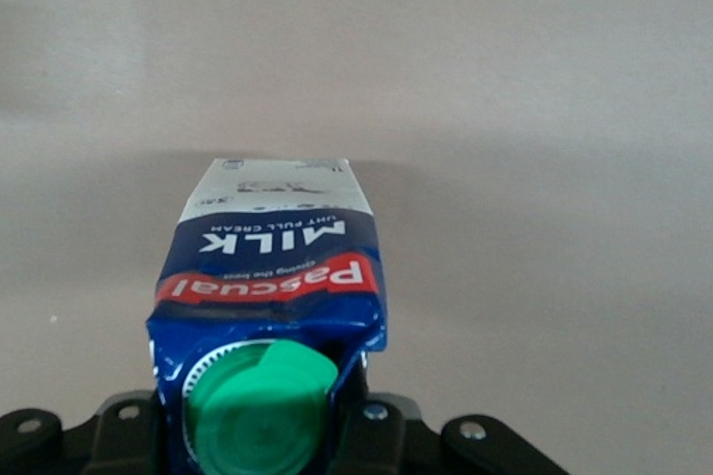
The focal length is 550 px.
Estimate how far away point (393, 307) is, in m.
0.40
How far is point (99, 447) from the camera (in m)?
0.10
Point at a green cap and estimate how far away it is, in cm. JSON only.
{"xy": [258, 406], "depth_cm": 11.5}
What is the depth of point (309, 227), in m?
0.17
